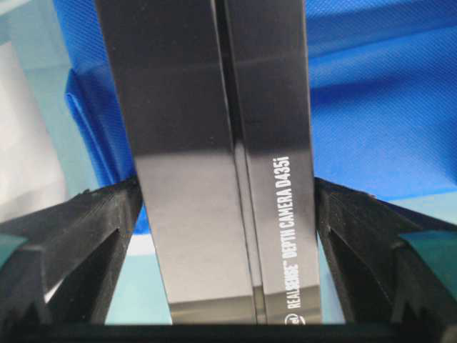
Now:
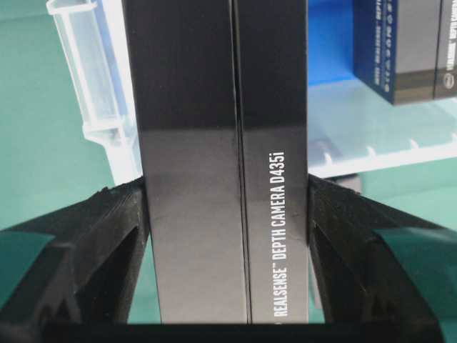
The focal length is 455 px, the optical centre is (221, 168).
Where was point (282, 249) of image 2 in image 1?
moved
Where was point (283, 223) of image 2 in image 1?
moved
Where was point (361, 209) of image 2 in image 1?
on the gripper
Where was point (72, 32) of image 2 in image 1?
out of view
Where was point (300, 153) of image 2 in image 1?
moved
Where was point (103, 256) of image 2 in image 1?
on the gripper
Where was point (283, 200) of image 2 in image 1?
moved
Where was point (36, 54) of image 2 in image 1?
out of view
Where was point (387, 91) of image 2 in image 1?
out of view
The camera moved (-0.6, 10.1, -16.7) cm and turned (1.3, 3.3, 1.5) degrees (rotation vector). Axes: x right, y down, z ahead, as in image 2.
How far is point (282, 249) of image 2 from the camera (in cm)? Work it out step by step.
Match in image 1: it moved, so can't triangulate
Estimated depth ≈ 15.6 cm
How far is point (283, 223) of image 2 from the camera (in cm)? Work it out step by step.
Match in image 1: it moved, so can't triangulate
Estimated depth ≈ 15.3 cm
